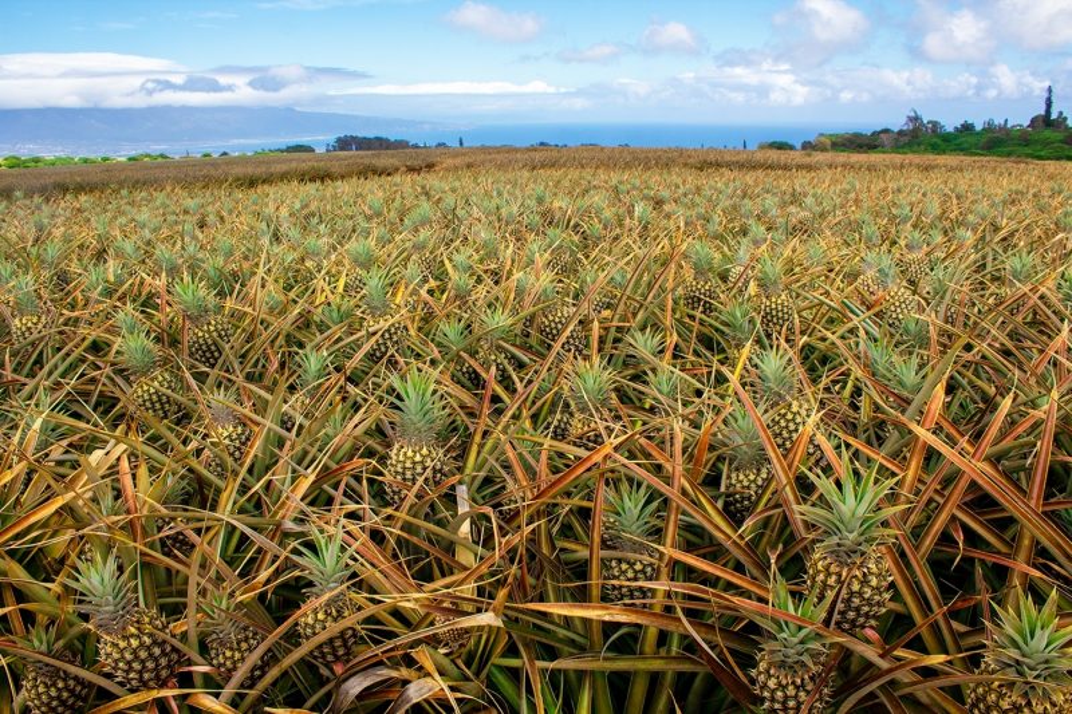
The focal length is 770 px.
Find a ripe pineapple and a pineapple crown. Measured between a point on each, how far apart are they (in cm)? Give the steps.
Ripe pineapple: at (851, 548), depth: about 131.5 cm
Pineapple crown: at (850, 513), depth: about 126.9 cm
Gap across the image: about 7.2 cm
Depth gap = 131.5 - 126.9 = 4.6 cm
Straight-line distance = sqrt(gap across the image^2 + depth gap^2) = sqrt(7.2^2 + 4.6^2) = 8.5 cm
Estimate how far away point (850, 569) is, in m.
1.295
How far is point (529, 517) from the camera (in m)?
1.797
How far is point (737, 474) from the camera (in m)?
1.784
